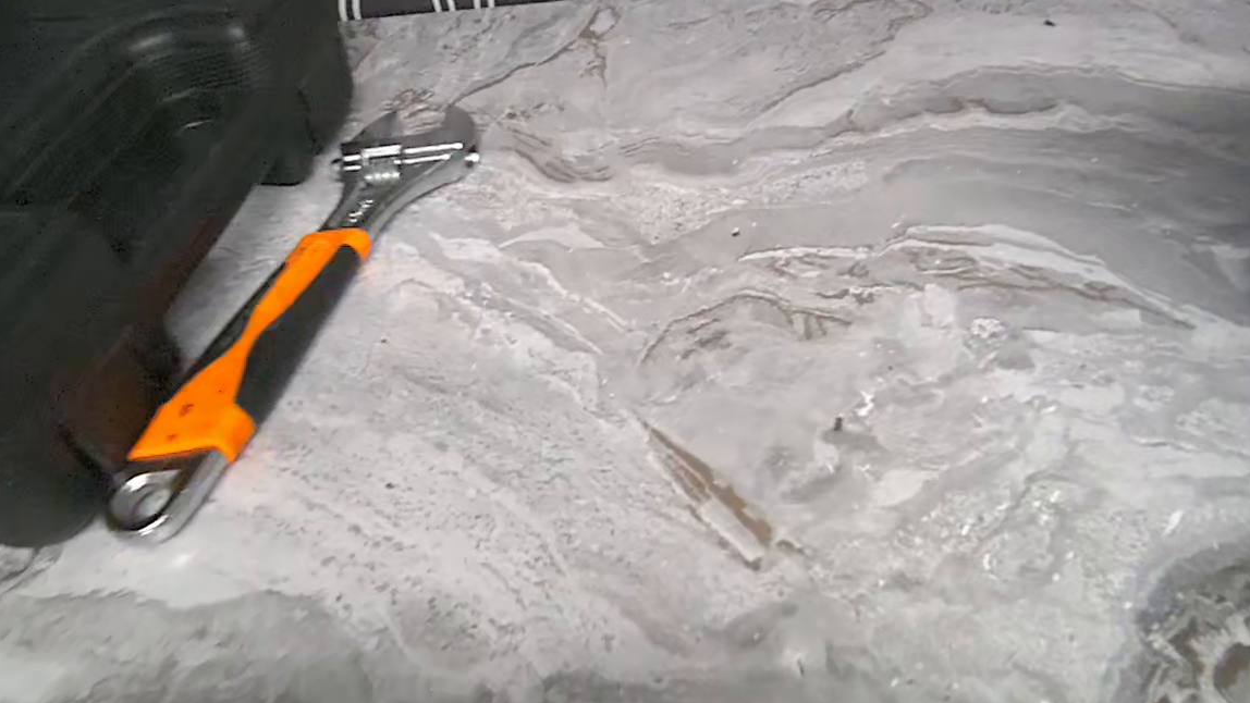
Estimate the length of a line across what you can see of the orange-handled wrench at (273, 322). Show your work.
True size ≈ 17.8 cm
Opposite edges: (110, 527), (429, 129)
Size in the image = sqrt((429 - 110)^2 + (527 - 129)^2) = 510 px
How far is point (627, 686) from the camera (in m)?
0.165
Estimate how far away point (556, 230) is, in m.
0.268
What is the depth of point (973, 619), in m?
0.166
